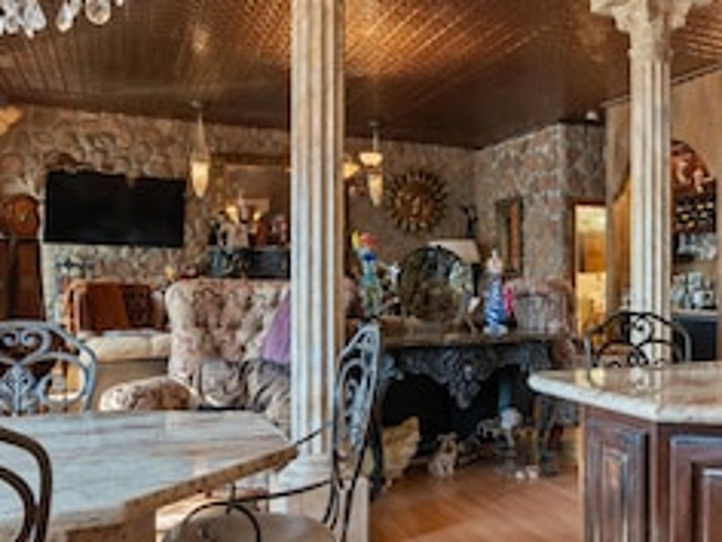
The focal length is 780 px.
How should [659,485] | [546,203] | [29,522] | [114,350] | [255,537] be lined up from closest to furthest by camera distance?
[29,522] < [659,485] < [255,537] < [114,350] < [546,203]

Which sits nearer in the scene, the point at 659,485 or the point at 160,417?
the point at 659,485

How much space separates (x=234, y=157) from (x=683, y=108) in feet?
17.4

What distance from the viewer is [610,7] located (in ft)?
13.7

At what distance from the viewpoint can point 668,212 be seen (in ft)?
13.4

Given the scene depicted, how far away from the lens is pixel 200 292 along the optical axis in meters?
4.81

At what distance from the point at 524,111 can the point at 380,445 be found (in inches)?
200

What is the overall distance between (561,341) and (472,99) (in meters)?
3.85

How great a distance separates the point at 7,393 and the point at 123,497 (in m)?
1.64

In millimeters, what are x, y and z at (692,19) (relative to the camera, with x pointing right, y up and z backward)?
(2357, 1805, -5159)

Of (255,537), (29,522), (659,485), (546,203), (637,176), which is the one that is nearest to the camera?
(29,522)

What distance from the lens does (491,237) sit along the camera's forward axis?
34.0 feet

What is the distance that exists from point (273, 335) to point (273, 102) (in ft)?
15.9

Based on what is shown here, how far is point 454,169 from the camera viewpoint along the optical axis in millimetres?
10609

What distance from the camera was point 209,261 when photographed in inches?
367

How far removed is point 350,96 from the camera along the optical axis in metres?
8.14

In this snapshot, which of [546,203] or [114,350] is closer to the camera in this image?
[114,350]

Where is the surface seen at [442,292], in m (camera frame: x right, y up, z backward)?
(0.84, -0.20, -7.46)

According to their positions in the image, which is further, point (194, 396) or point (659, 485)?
point (194, 396)

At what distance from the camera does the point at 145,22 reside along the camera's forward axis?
20.4 feet

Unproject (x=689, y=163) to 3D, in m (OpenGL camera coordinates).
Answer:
(3.29, 1.09, -7.26)

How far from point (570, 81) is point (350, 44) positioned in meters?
2.01

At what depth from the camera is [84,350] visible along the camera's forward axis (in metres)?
2.84
